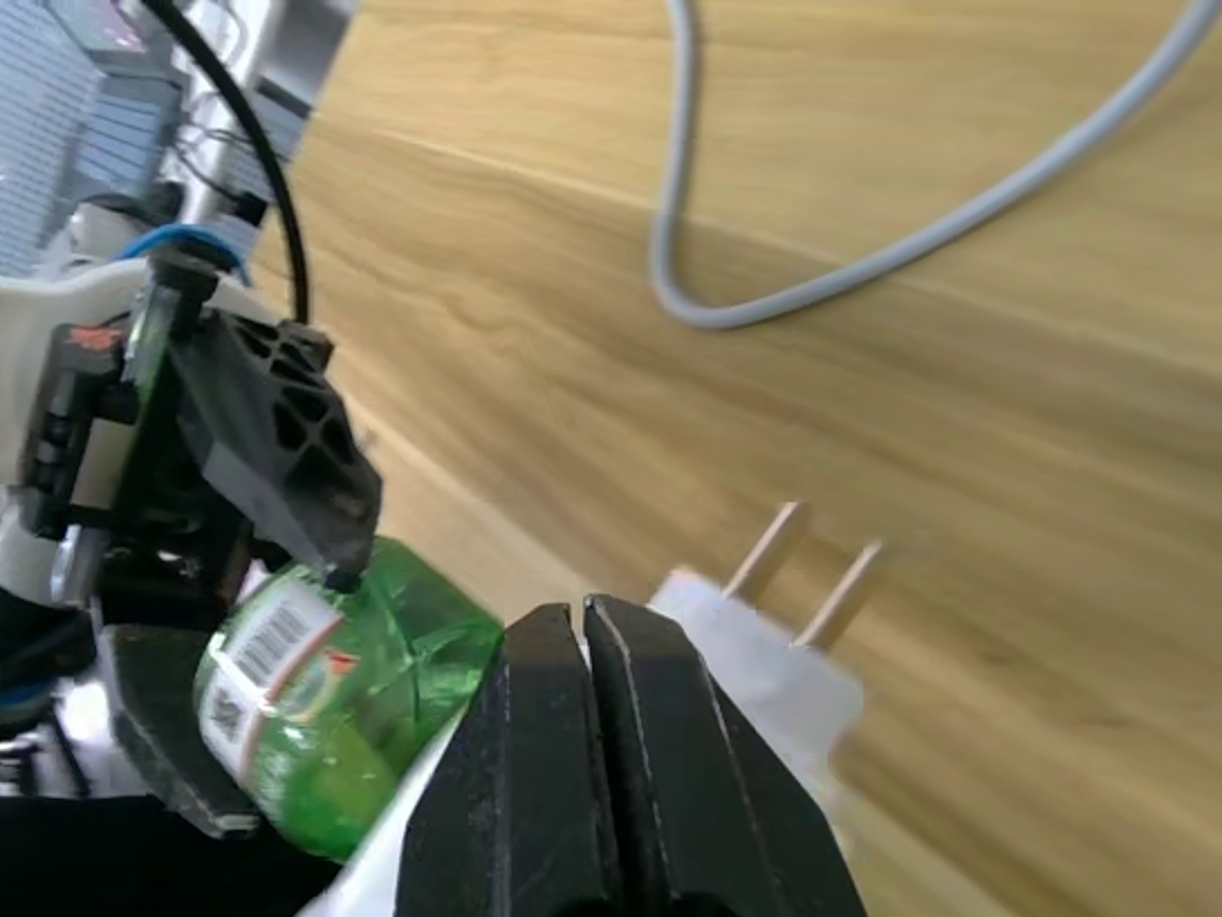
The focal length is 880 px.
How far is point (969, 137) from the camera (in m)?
0.259
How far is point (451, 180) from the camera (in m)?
0.447
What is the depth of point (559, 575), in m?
0.341
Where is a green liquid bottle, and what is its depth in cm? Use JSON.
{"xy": [321, 689], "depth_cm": 14.5}
